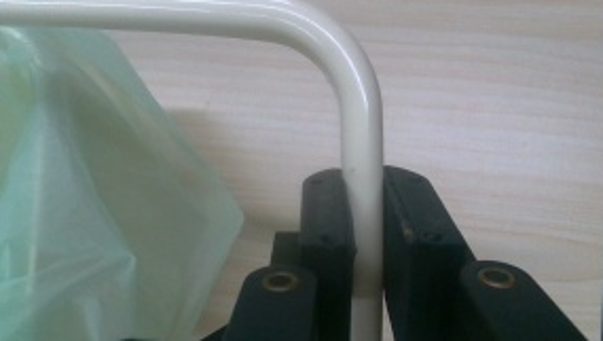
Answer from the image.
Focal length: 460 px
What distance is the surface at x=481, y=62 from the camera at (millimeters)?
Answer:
278 mm
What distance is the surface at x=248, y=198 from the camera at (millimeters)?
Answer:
287 mm
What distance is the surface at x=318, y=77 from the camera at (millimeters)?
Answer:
292 mm
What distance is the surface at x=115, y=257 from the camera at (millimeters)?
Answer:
156 mm
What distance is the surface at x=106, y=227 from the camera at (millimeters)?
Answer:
159 mm
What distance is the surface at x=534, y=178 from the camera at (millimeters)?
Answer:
264 mm
